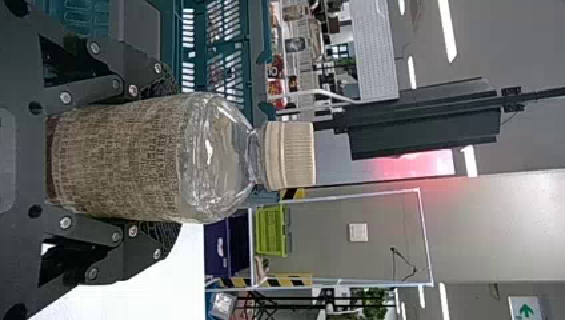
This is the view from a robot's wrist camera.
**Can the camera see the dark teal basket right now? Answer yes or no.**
yes

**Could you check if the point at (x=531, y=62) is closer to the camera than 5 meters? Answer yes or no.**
yes

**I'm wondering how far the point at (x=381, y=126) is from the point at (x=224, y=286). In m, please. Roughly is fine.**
1.7

